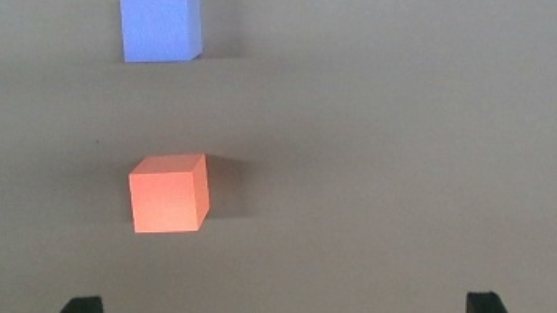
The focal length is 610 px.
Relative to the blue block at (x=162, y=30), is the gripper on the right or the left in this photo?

right

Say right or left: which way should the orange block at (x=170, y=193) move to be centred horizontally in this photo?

right

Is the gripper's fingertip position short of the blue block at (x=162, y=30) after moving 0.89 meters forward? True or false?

false

